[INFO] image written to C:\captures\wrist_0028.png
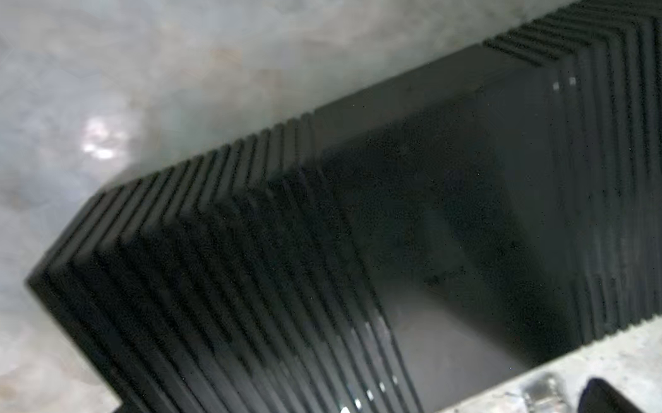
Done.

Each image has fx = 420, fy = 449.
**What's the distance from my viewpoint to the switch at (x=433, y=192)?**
3 inches

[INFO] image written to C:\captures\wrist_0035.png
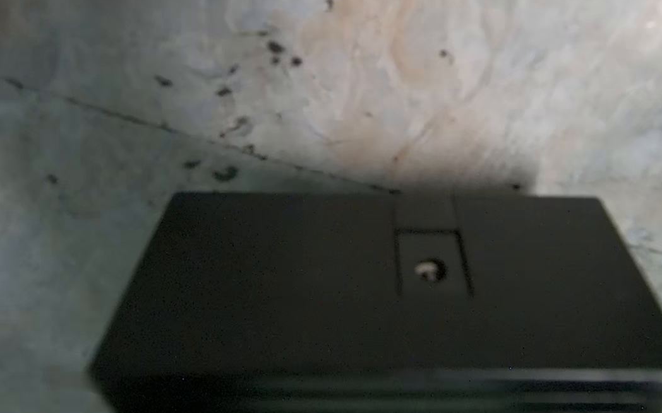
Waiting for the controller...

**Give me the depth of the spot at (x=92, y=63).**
3 inches

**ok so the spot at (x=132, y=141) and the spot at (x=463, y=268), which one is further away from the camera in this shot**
the spot at (x=132, y=141)

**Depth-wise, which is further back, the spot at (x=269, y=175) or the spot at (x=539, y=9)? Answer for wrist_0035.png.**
the spot at (x=269, y=175)

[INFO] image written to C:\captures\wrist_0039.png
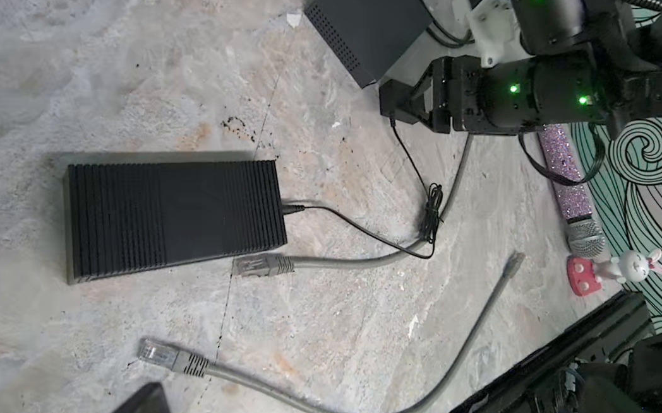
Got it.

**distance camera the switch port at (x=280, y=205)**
14 inches

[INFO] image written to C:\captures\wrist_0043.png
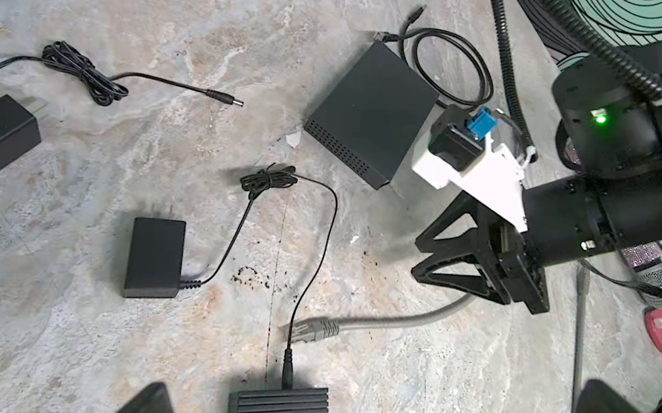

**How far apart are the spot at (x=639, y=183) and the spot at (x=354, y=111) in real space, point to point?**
11 inches

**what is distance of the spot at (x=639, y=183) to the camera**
10 inches

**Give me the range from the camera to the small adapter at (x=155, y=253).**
13 inches

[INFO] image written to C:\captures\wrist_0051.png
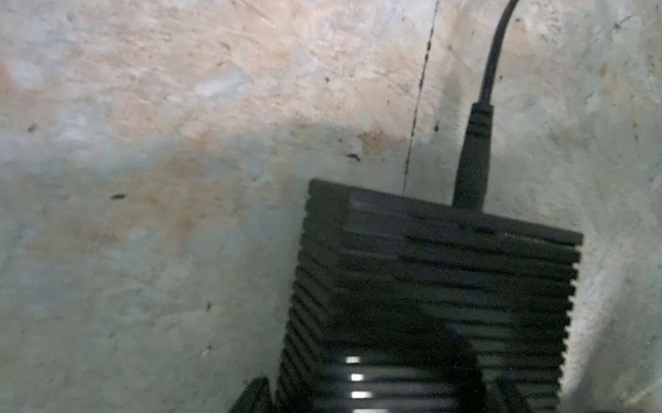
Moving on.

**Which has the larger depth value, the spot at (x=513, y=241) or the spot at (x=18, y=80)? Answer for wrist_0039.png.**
the spot at (x=513, y=241)

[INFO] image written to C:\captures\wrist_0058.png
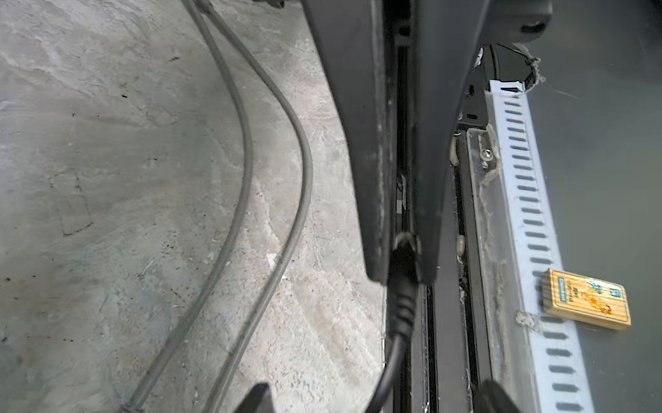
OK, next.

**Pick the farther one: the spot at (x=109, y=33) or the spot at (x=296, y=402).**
the spot at (x=109, y=33)

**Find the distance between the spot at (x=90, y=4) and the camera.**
18 inches

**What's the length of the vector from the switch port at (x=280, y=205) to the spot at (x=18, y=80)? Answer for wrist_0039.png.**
8 inches

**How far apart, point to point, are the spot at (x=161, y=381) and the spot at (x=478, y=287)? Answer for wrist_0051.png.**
3 inches

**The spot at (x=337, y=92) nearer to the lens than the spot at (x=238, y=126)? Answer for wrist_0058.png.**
yes

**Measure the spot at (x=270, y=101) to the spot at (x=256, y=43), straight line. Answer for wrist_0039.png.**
2 inches

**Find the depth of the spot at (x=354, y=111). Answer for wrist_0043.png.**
18 inches

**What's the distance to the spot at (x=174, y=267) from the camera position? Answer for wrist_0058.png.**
13 inches

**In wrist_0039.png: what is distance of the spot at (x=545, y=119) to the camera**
13 inches

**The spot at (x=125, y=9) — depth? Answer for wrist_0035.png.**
3 inches

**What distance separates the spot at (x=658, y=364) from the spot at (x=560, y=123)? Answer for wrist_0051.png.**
4 inches

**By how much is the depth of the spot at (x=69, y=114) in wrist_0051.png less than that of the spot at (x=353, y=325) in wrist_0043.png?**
11 inches

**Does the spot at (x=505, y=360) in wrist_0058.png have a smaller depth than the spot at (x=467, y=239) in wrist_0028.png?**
no

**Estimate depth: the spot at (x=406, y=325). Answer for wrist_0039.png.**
17 inches

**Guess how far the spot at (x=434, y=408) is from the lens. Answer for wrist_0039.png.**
17 inches

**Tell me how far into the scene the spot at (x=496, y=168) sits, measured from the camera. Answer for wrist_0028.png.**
3 inches

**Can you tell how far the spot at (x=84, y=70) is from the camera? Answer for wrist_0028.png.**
3 inches

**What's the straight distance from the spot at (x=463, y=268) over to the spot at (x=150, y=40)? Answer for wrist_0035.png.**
2 inches

